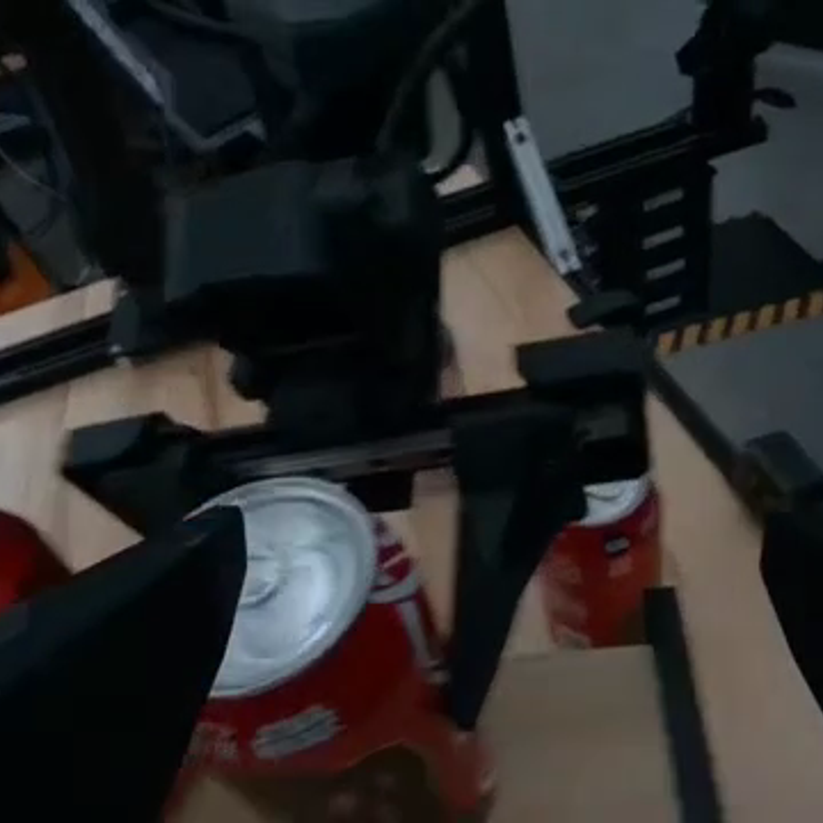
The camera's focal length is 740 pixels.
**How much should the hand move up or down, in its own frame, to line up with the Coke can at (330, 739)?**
56 mm down

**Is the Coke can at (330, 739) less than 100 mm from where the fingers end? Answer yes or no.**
Yes

